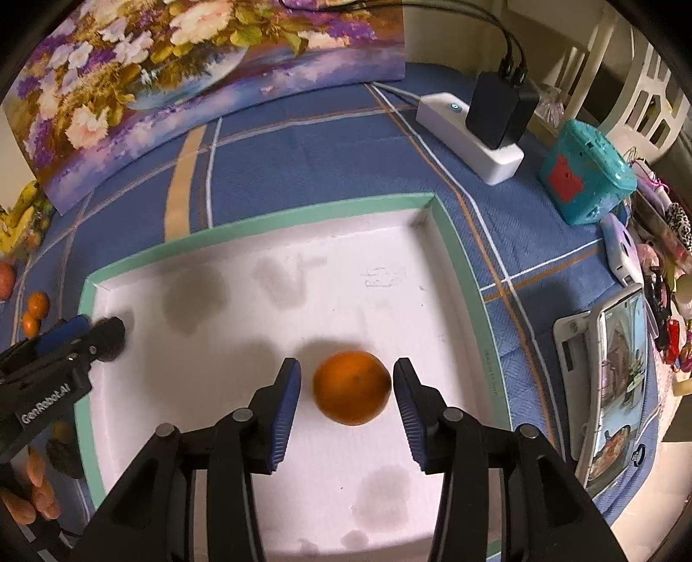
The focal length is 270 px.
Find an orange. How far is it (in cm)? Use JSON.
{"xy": [351, 385], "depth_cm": 11.4}
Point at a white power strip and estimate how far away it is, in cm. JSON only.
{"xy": [443, 112], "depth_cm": 19.8}
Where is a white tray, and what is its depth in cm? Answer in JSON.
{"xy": [359, 274], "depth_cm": 16.8}
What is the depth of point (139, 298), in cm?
16.8
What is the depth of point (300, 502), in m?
0.120
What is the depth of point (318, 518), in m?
0.115
